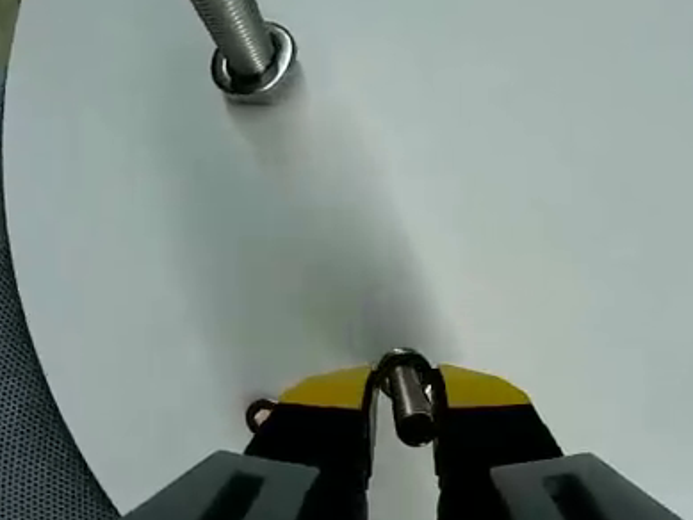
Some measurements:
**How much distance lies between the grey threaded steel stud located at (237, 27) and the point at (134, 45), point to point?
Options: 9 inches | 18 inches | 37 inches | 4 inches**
4 inches

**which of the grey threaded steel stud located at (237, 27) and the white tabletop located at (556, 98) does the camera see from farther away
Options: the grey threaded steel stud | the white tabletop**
the white tabletop

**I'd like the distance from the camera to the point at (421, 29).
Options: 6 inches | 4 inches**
6 inches

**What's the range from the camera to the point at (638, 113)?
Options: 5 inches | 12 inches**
5 inches

